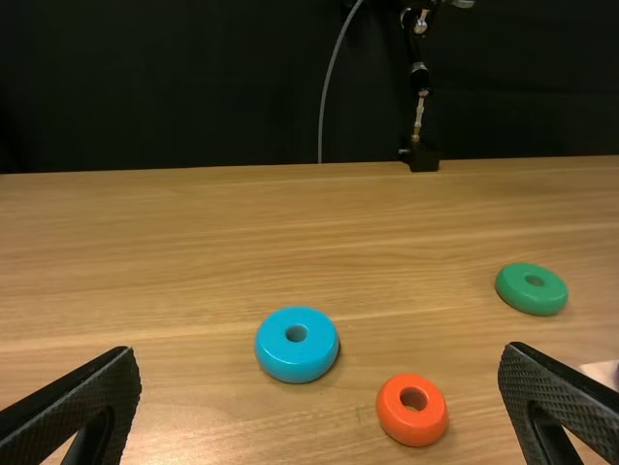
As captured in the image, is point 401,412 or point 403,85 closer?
point 401,412

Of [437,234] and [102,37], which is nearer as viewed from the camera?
[437,234]

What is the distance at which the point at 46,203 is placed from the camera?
0.481 metres

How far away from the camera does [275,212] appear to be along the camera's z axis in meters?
0.474

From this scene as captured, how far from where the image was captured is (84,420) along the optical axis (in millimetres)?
64

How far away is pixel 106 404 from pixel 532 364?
3.13 inches

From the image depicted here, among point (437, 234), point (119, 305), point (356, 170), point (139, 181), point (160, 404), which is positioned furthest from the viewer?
point (356, 170)

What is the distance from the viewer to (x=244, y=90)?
2.094ft

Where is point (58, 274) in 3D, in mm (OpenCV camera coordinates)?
(-239, 40, 360)

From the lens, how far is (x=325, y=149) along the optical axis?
2.321 feet

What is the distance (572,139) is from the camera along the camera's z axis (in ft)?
2.540

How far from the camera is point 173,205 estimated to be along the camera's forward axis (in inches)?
19.04

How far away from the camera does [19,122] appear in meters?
0.617

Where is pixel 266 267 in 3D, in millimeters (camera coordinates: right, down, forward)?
(-43, 34, 376)

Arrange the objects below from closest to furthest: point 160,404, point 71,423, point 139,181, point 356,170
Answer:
point 71,423 < point 160,404 < point 139,181 < point 356,170

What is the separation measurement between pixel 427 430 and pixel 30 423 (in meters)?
0.210

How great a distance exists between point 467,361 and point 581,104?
716 mm

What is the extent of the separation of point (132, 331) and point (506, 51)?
2.441 ft

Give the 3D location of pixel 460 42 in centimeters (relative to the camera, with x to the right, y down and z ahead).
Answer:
(26.6, -33.6, 65.9)

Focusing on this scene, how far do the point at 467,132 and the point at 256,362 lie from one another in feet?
2.141

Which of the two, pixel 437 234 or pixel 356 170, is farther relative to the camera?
pixel 356 170

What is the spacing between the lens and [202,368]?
272 millimetres

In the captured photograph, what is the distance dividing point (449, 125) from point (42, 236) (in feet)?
2.243
